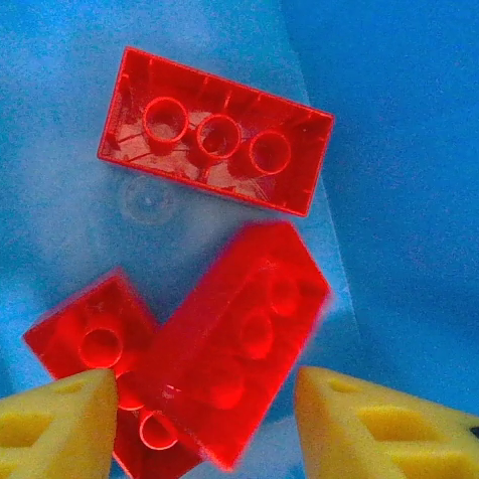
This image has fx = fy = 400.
> The gripper should line up with the blue tray at [416, 151]; which way should it move sideways?
right
> To place the blue tray at [416, 151] at the red legos at [240, 342], would a person move it down or up in the picture?
down
> To get to the blue tray at [416, 151] in this view, which way must the red legos at [240, 342] slide, left or right?
right
